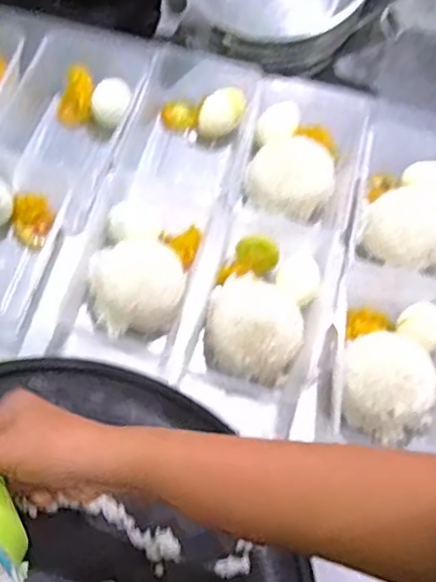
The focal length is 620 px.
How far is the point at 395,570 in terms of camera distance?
33.1cm

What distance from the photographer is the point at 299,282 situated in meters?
0.61

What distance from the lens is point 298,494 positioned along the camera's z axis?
1.116ft

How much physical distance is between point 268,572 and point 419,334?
0.860 ft

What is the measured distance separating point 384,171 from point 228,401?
33.3 centimetres

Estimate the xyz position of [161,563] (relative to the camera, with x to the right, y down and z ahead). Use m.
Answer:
(-0.042, 0.205, 0.441)

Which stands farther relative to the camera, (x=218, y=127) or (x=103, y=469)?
(x=218, y=127)

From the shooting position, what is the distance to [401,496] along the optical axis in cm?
32.9

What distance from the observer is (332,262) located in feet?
2.04

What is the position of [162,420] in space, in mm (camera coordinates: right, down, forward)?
(-48, 112, 522)

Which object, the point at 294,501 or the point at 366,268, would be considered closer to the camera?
the point at 294,501

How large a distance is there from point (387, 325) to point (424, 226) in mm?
110

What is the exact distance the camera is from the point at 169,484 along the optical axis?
0.35m

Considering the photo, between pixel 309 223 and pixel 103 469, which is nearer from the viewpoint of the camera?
pixel 103 469

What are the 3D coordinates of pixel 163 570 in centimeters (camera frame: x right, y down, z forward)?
(-4.0, 20.8, 43.8)

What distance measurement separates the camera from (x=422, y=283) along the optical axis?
61.7 cm

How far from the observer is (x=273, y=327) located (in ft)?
1.80

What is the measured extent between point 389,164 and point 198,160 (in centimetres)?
21.1

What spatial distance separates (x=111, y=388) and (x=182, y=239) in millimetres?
170

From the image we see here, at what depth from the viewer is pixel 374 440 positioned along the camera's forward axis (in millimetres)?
562

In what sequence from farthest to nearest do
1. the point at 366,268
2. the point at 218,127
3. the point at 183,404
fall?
1. the point at 218,127
2. the point at 366,268
3. the point at 183,404

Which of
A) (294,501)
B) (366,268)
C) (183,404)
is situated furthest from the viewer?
(366,268)

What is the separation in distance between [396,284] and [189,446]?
0.33 m
